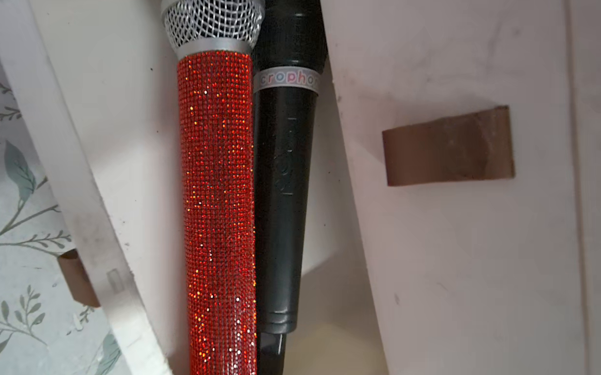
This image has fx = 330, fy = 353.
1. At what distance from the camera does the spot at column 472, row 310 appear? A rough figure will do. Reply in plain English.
From where the picture was taken, the spot at column 472, row 310 is about 6 inches away.
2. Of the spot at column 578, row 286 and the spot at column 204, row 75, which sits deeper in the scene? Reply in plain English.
Of the two, the spot at column 578, row 286 and the spot at column 204, row 75, the farther is the spot at column 204, row 75.
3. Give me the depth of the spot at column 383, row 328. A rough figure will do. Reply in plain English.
The depth of the spot at column 383, row 328 is 7 inches.
